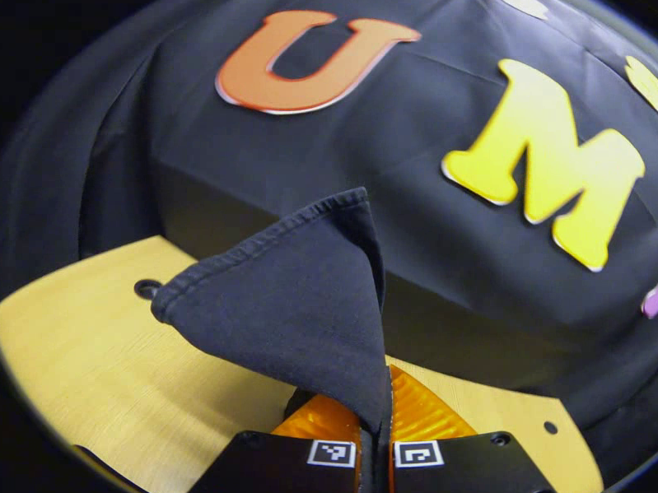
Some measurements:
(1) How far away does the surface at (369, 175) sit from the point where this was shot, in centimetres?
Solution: about 32.8 cm
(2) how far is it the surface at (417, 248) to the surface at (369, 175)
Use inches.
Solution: about 4.9 in
